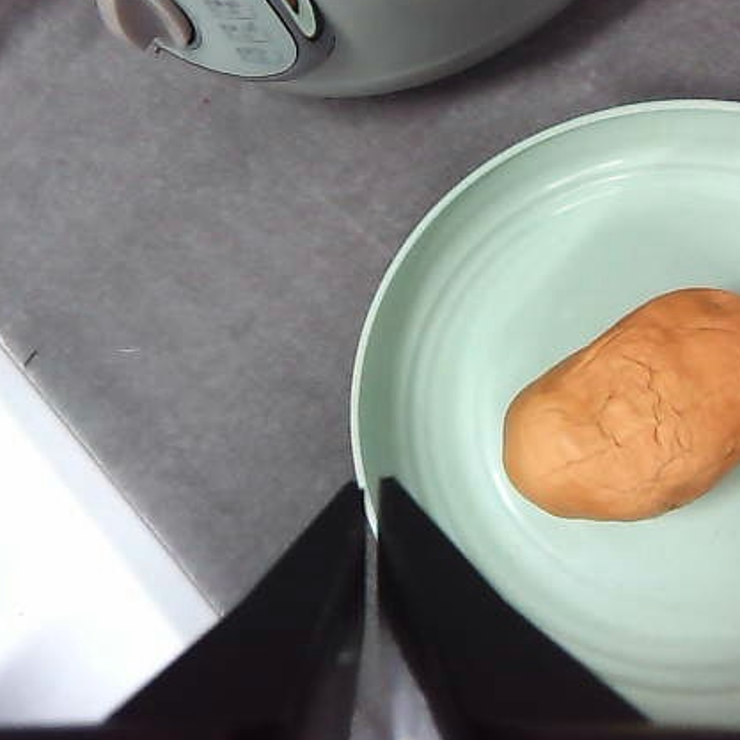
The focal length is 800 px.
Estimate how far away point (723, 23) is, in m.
0.298
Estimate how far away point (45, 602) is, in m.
0.328
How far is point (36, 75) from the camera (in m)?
0.410
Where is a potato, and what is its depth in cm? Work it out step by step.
Position in the image: (630, 428)
Edge pixels: (605, 332), (713, 484)
Size in the image = √((713 − 605)² + (484 − 332)²) = 186 px
Actual size ≈ 5.0 cm
Depth = focal length × actual size ÷ size in the image = 800 × 5.0 ÷ 186 = 21.5 cm
